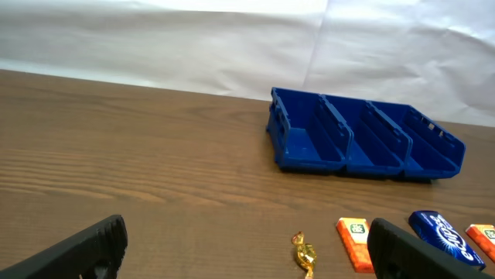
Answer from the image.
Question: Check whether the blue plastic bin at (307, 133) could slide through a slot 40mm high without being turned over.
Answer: No.

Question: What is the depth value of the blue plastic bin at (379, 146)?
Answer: 437mm.

